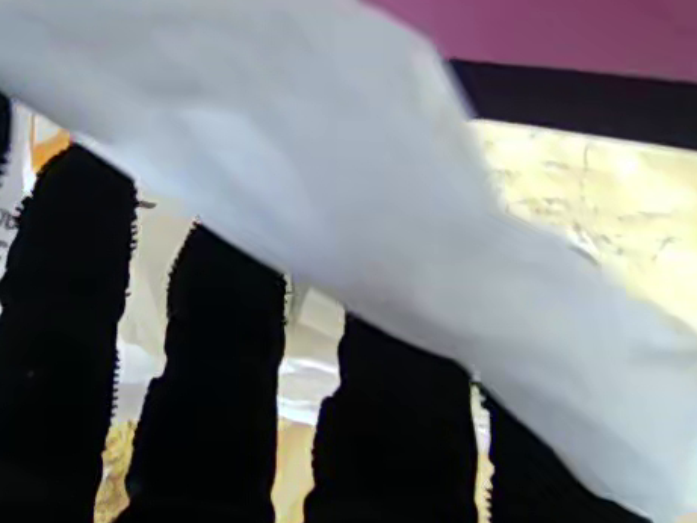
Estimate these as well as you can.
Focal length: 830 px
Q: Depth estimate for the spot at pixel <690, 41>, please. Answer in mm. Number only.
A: 173
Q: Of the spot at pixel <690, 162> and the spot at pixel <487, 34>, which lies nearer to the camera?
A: spot at pixel <487, 34>
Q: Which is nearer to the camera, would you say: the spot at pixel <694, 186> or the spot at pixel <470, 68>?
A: spot at pixel <470, 68>
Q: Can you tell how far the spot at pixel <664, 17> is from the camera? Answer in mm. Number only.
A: 180
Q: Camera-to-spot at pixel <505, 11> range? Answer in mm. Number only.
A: 197
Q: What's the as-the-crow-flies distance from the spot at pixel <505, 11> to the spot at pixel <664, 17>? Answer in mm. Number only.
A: 32
